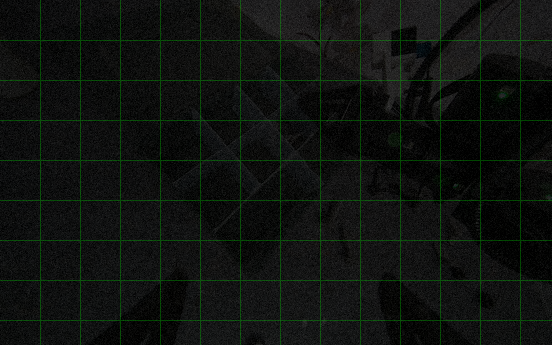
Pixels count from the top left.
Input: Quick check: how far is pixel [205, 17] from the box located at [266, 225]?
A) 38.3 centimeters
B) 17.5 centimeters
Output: A
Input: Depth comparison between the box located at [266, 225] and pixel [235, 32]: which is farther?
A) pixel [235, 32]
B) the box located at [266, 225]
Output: A
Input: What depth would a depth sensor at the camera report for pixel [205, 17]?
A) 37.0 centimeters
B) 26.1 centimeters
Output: A
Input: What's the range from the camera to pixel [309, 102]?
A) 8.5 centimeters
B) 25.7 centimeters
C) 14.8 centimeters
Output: B
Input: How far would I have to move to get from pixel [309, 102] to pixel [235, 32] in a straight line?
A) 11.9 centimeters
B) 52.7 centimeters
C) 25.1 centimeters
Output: C
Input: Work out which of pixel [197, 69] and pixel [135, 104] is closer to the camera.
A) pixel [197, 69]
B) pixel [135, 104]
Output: B
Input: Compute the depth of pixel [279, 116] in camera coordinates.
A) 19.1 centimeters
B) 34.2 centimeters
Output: B
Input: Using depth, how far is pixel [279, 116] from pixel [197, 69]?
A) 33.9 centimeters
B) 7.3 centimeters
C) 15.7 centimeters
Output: C
